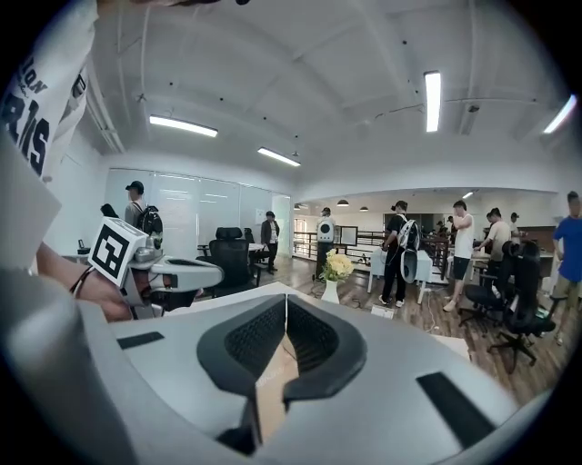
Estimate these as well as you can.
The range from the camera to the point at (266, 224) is 126.8 inches.
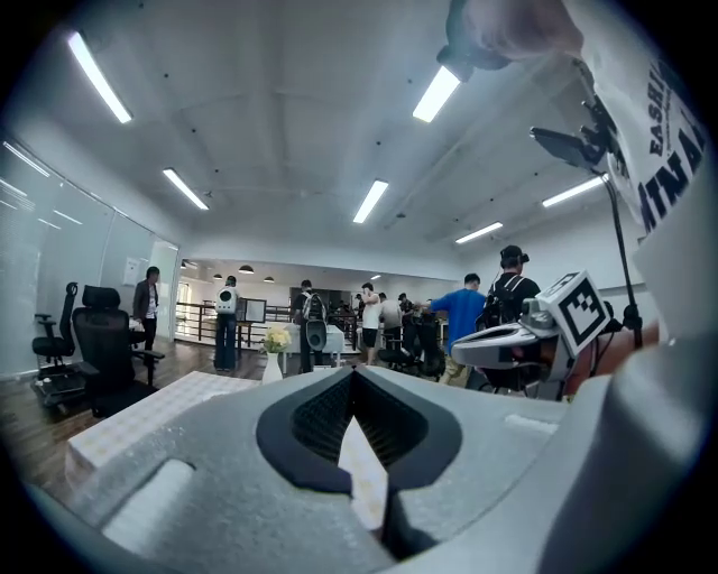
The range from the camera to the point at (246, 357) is 119.1 inches.
